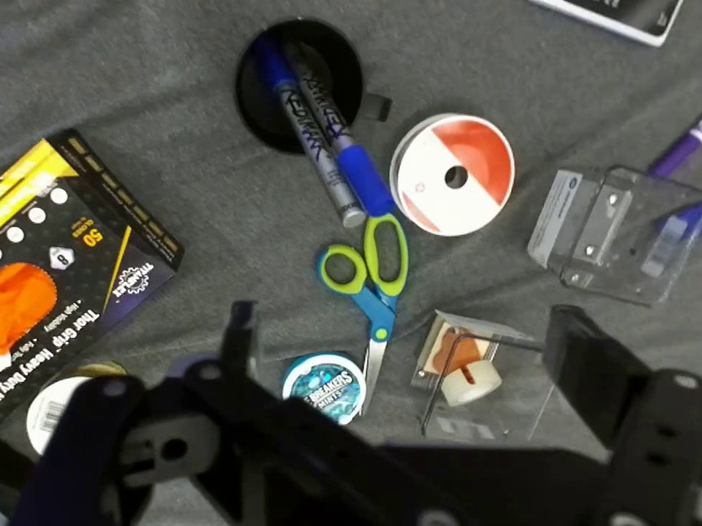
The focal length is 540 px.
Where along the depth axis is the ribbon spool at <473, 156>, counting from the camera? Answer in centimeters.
46.1 centimeters
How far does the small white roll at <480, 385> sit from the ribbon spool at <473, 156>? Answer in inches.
8.1 inches
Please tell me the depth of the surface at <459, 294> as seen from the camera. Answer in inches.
20.5 inches
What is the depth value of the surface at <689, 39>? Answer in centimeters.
48.4 centimeters
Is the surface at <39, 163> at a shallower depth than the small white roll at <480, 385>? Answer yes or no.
yes
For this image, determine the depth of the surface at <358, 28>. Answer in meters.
0.426 meters
